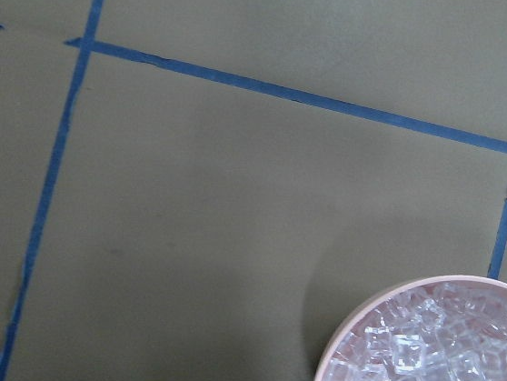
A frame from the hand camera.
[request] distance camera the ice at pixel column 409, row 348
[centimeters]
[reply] 31.8 centimeters.
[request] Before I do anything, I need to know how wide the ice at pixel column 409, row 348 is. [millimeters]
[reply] 24 millimeters.
